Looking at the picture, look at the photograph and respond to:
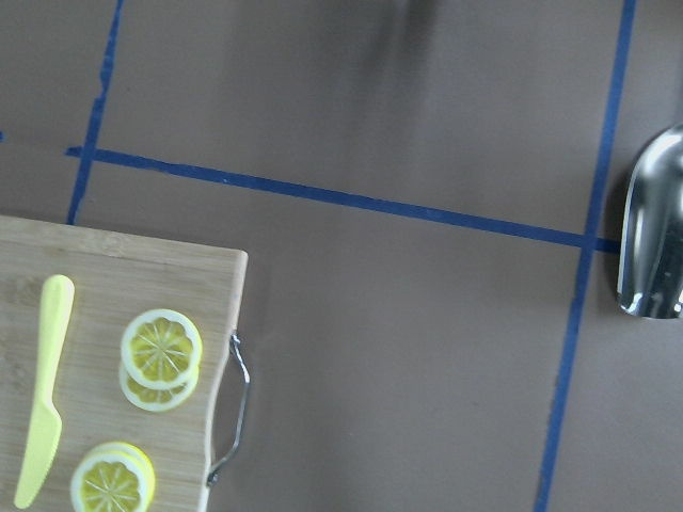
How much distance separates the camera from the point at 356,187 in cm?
38.9

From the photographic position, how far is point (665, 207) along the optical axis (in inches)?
14.30

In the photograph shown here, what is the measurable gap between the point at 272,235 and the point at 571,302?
23.8cm

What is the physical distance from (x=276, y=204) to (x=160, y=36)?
0.166 metres

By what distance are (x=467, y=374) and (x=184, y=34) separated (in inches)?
13.83

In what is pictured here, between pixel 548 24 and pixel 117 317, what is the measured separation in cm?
40.5

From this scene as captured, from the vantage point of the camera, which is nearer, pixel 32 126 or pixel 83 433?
pixel 83 433

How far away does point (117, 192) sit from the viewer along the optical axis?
39.1 cm

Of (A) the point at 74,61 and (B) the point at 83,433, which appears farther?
(A) the point at 74,61

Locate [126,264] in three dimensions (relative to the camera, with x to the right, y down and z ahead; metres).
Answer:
(-0.164, 0.007, 0.373)

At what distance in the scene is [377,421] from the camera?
38.0 centimetres

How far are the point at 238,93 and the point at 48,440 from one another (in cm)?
29.8

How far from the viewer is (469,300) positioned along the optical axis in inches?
15.08

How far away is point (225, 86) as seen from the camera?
1.293ft

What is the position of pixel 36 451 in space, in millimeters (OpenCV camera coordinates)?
(-224, 144, 359)

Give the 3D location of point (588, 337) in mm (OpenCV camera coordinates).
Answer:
(189, 64, 380)

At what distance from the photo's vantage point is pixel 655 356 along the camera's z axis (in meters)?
0.378

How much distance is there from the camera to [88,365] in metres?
0.368

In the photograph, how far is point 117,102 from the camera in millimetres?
395

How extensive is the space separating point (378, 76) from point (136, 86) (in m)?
0.194

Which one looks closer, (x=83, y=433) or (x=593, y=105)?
(x=83, y=433)
